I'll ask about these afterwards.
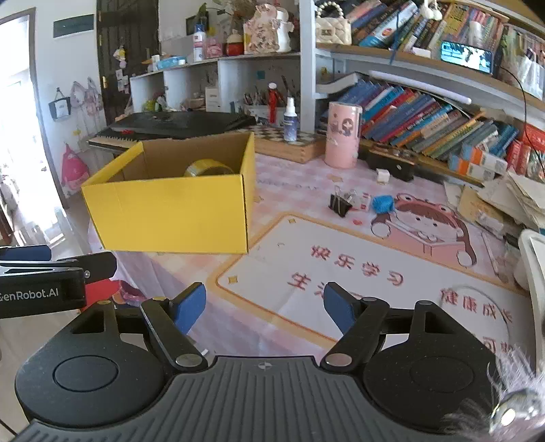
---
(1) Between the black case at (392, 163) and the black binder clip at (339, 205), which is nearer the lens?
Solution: The black binder clip.
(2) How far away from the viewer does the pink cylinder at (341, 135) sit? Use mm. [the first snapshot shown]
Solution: 566 millimetres.
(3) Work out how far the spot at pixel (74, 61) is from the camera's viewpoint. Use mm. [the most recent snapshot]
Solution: 1558 millimetres.
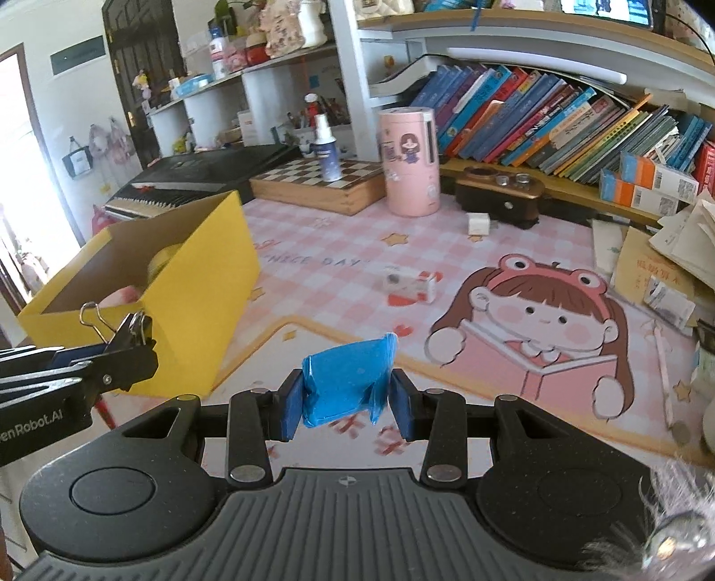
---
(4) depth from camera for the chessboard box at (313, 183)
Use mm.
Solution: 556 millimetres.
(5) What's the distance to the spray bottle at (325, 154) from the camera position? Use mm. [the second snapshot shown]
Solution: 516 millimetres.
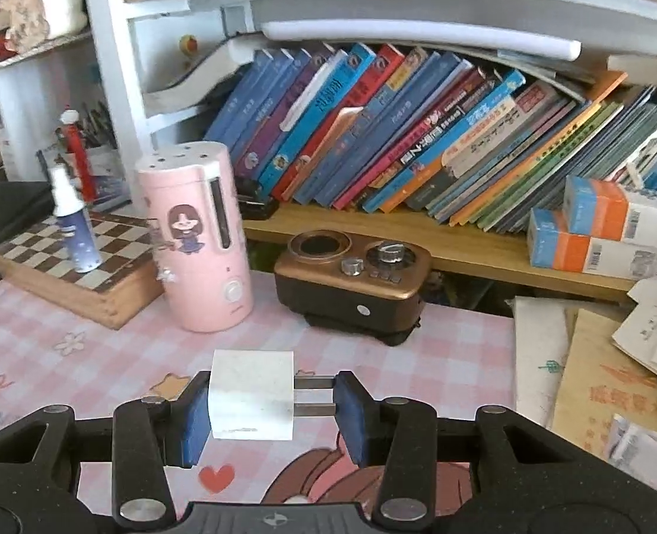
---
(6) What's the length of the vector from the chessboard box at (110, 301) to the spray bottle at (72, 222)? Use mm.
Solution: 91 millimetres.
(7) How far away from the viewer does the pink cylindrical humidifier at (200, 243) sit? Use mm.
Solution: 357 millimetres.
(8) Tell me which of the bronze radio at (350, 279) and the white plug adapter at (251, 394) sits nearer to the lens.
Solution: The white plug adapter.
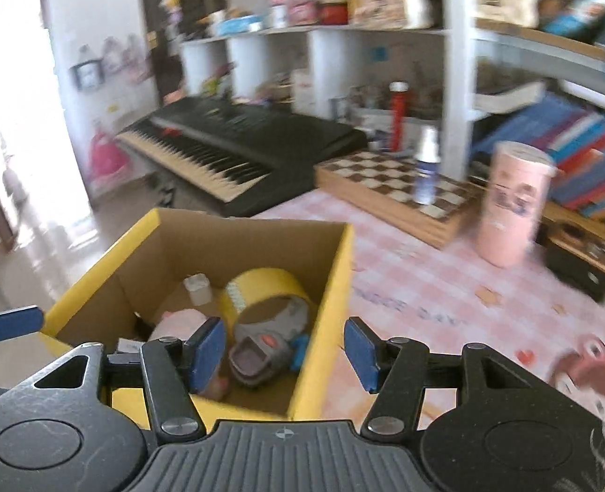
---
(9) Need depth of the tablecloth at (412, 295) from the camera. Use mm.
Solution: 423 millimetres.
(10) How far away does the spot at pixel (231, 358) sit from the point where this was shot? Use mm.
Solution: 309 millimetres.
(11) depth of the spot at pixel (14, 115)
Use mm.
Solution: 1806 millimetres.
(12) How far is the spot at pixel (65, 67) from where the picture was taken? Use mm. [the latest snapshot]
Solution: 1761 millimetres.
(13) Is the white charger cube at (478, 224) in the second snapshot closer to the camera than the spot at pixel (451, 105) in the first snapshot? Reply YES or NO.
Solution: YES.
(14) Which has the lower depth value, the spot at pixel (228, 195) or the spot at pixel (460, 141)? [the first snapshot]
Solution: The spot at pixel (228, 195).
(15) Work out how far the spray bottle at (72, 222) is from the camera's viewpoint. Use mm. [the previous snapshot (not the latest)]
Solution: 391 millimetres.
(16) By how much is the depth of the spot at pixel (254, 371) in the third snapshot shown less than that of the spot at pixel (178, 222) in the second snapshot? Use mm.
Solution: 263 millimetres.
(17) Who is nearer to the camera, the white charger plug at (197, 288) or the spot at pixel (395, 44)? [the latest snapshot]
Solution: The white charger plug at (197, 288).
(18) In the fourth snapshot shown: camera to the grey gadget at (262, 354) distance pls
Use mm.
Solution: 309 millimetres.
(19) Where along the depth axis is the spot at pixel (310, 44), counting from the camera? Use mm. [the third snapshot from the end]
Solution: 520 millimetres.
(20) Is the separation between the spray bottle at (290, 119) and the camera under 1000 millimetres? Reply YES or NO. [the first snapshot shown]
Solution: YES.
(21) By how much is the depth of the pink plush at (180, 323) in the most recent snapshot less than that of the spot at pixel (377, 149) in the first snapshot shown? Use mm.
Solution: 276 millimetres.
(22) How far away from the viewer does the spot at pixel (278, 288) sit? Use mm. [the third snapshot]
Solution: 406 millimetres.
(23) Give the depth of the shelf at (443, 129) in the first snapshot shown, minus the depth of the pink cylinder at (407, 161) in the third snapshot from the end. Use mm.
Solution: 117 millimetres.
